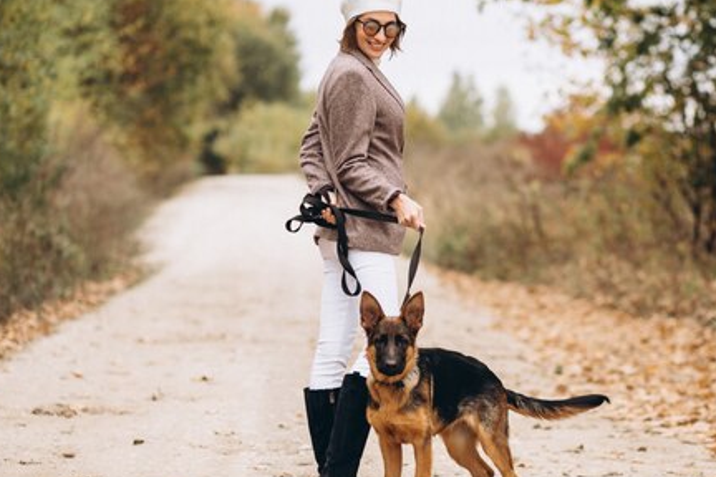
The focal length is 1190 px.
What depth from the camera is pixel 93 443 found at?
7.20m

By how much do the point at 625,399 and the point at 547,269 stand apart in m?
8.15

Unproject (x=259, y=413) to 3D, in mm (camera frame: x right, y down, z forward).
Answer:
(-674, 1196, 8218)

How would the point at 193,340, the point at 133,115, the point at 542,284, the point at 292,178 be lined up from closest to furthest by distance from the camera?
the point at 193,340
the point at 542,284
the point at 133,115
the point at 292,178

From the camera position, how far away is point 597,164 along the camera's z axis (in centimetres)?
1696

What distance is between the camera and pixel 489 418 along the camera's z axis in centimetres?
524

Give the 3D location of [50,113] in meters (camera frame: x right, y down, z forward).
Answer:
(-4.17, -1.70, 16.28)

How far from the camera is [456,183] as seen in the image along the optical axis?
79.1 ft

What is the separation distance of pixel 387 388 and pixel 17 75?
9.75 metres

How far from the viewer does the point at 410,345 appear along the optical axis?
4950 mm

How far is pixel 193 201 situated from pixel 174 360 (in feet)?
78.4

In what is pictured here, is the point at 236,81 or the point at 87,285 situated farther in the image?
the point at 236,81

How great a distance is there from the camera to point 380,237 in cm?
526

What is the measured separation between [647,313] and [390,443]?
9.41m

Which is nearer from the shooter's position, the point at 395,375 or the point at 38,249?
the point at 395,375

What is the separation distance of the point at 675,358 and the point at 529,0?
14.4 feet

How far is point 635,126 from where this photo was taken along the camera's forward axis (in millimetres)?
15044

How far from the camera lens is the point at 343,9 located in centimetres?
532

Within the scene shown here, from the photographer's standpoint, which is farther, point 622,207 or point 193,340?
point 622,207

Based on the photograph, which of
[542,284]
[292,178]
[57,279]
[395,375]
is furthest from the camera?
[292,178]

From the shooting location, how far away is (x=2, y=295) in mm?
11834

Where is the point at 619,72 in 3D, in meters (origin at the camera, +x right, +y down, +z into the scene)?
(3.27, -2.09, 14.83)

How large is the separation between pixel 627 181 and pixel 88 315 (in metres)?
7.49
